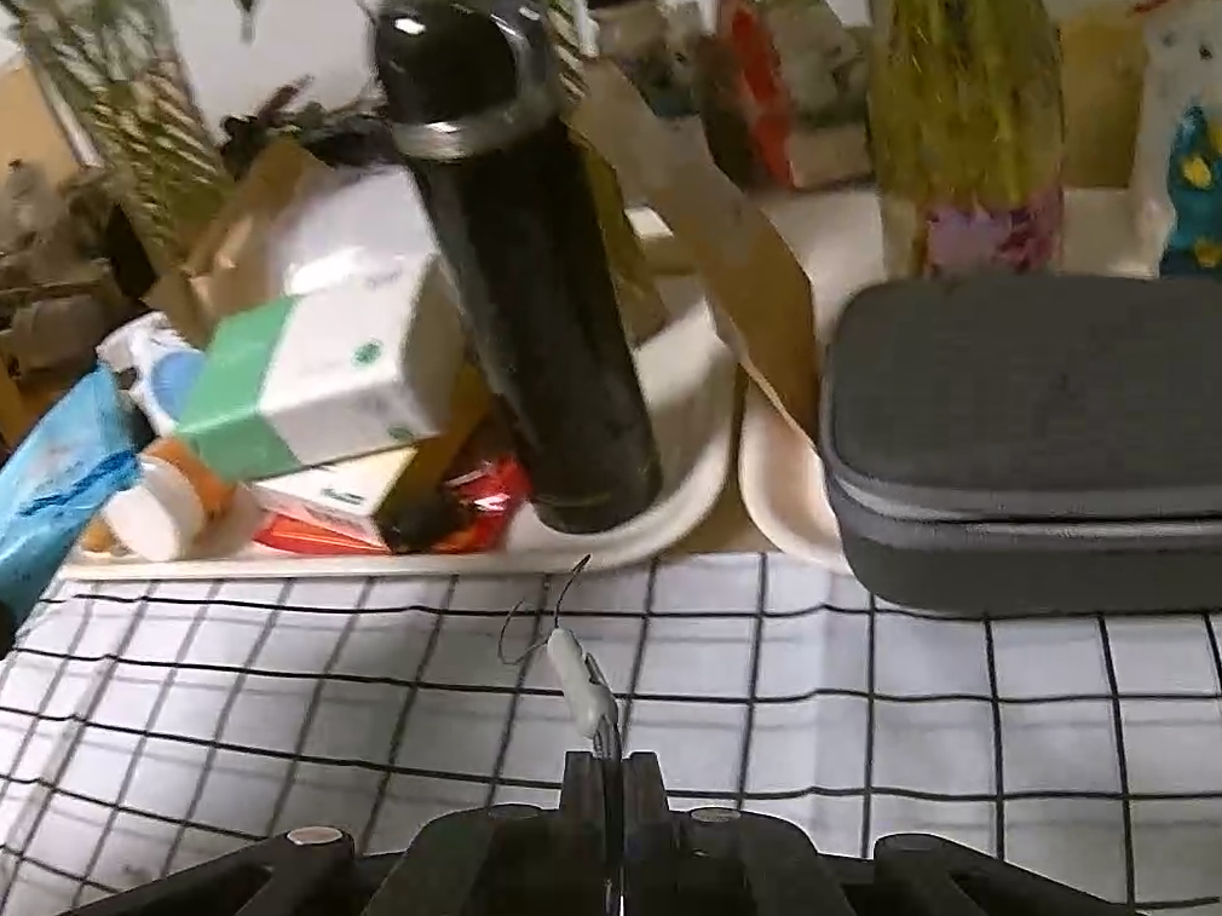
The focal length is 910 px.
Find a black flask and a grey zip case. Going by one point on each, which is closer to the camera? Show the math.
Black flask: at (463, 57), depth ≈ 25.7 cm
Grey zip case: at (1048, 444), depth ≈ 28.4 cm
Depths: 25.7 < 28.4
Closer: black flask
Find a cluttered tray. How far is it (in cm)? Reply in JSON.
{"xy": [685, 368], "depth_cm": 48.0}
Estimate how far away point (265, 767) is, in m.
0.37
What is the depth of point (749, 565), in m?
0.39
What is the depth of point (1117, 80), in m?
0.49
